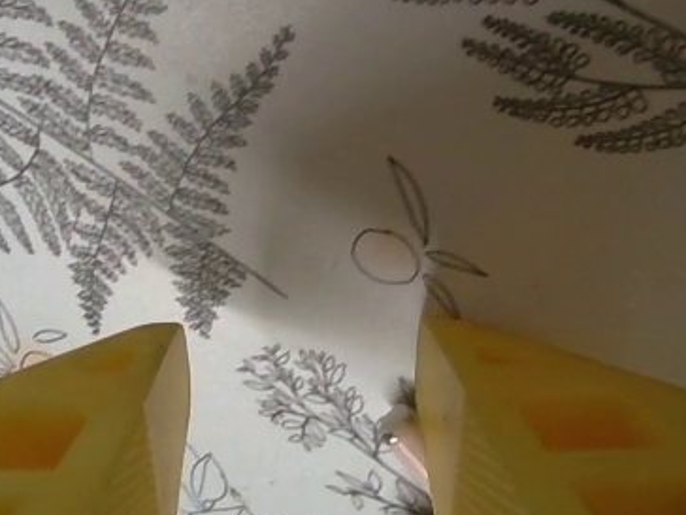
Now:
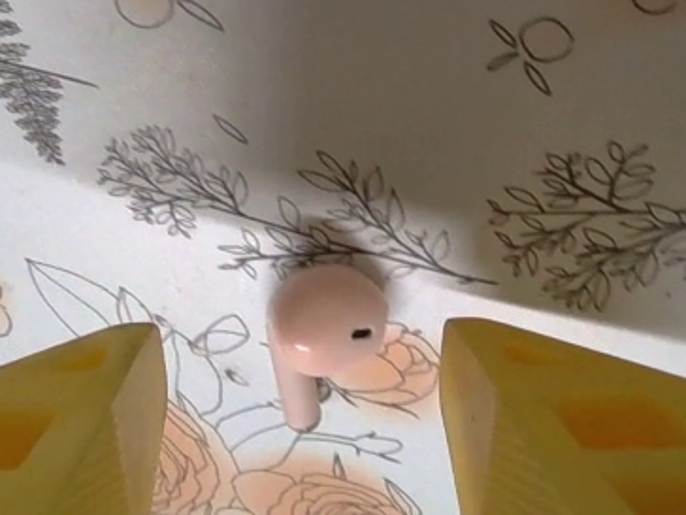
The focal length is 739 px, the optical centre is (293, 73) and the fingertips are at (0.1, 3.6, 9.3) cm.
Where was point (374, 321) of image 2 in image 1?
out of view
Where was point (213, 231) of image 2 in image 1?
[339, 458]
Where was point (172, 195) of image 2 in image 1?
[313, 413]
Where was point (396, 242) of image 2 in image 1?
out of view
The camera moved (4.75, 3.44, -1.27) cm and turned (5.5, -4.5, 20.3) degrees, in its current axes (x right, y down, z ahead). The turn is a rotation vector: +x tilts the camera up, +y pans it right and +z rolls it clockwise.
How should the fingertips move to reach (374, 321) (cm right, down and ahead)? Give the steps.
In image 1: out of view, so can't triangulate
Depth by eye ≈ 10.4 cm
Right of the camera = (x - centre x) * depth / focal length = (374 - 293) * 10.4 / 739 = 1.1 cm
Down from the camera = (y - centre y) * depth / focal length = (321 - 73) * 10.4 / 739 = 3.5 cm
Offset = (right, down, depth) - fingertips = (1.1, 3.5, 10.4) - (0.1, 3.6, 9.3) = (1.0, -0.1, 1.1) cm
Would the fingertips close on that exact spot? maybe
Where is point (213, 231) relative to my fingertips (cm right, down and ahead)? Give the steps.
In image 1: (339, 458)
Lens distortion: small
Without the rotation = (339, 458) rotated by (-5.5, 4.5, -20.3) degrees = (555, 504)
Shift in x = 555 - 213 = 342 px
Pixels from centre = 555 - 293 = 262 px
Depth = (focal length * move right - pixels from centre * move ahead) / shift = (739 * 4.75 - 262 * (-1.27)) / 342 = (3510.25 - (-332.74)) / 342 = 3842.99 / 342 = 11.2 cm
Right of the camera = (x - centre x) * depth / focal length = (213 - 293) * 11.2 / 739 = -1.2 cm
Down from the camera = (y - centre y) * depth / focal length = (231 - 73) * 11.2 / 739 = 2.4 cm
Offset = (right, down, depth) - fingertips = (-1.2, 2.4, 11.2) - (0.1, 3.6, 9.3) = (-1.3, -1.2, 1.9) cm
Would the fingertips close on that exact spot? no
